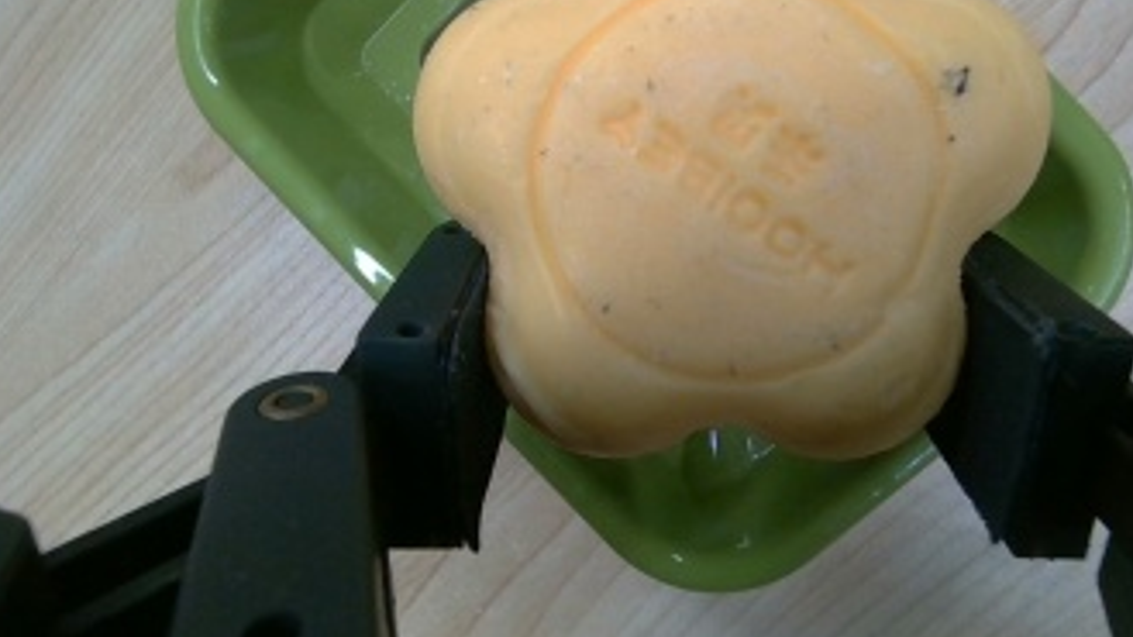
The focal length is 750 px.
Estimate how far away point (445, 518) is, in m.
0.074
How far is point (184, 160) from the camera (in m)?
0.152
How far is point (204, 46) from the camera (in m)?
0.106
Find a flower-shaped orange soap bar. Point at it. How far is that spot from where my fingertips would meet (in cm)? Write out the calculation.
Where the fingertips would meet: at (697, 268), depth ≈ 11.2 cm
Flower-shaped orange soap bar: at (735, 122), depth ≈ 6.1 cm
Ahead = object depth − fingertip depth = 6.1 − 11.2 = -5.1 cm
Right of the fingertips ≈ -0.1 cm
Down from the fingertips ≈ -1.3 cm
Straight-line distance = √(ahead² + right² + down²) = √((-5.1)² + (-0.1)² + (-1.3)²) = 5.3 cm
